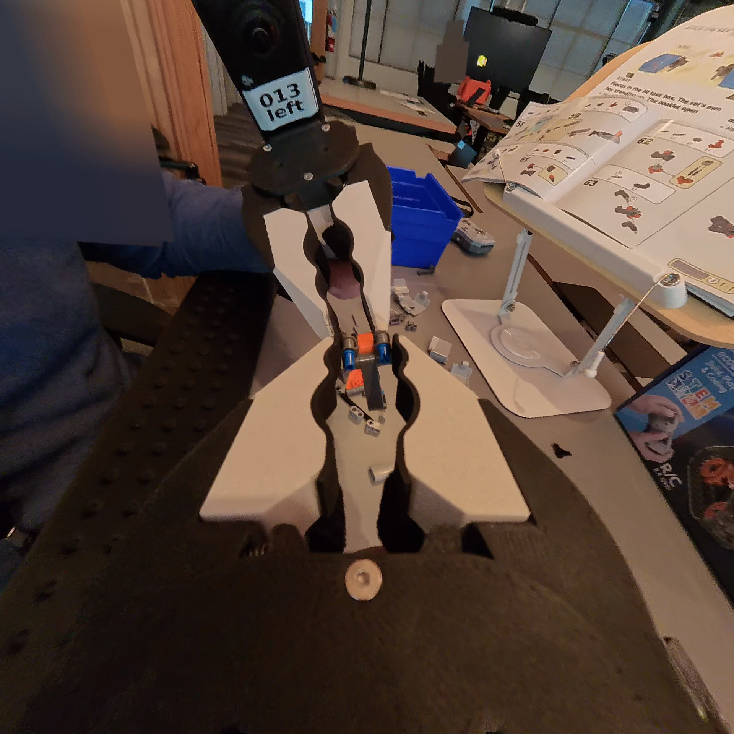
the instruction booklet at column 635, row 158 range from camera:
29 centimeters.
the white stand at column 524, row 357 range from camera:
42 centimeters.
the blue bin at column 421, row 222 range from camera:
48 centimeters.
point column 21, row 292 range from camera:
21 centimeters.
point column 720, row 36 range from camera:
31 centimeters.
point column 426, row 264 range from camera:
55 centimeters.
